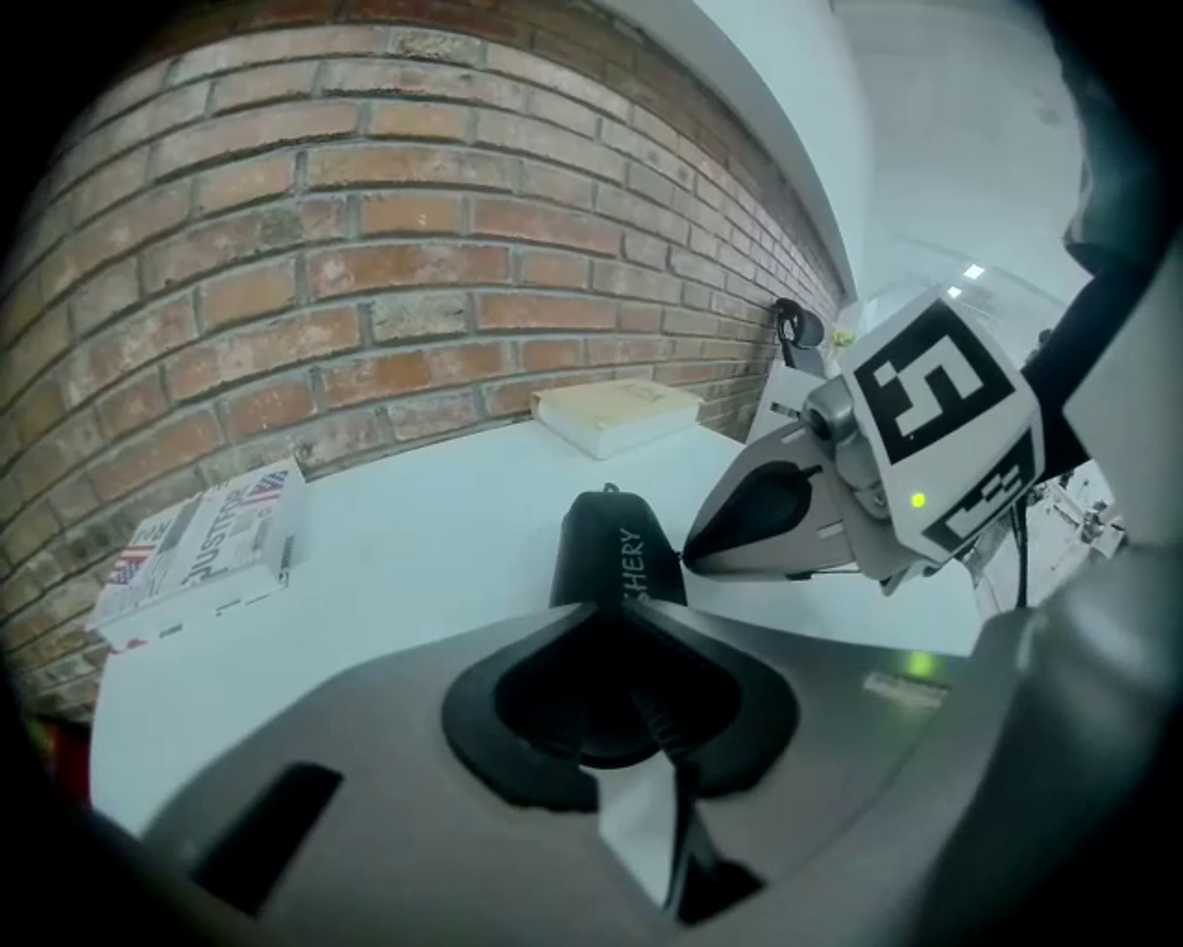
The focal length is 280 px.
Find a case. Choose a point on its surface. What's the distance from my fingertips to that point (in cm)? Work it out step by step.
Where the fingertips would meet: pixel (616, 598), depth ~ 11.0 cm
Case: pixel (620, 550), depth ~ 14.4 cm
Forward = object depth - fingertip depth = 14.4 - 11.0 = 3.4 cm
Right of the fingertips ~ 0.4 cm
Down from the fingertips ~ -1.1 cm
Straight-line distance = sqrt(forward**2 + right**2 + down**2) = sqrt(3.4**2 + 0.4**2 + (-1.1)**2) = 3.6 cm
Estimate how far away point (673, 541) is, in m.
0.229
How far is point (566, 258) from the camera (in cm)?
33.4
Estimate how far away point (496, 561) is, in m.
0.197
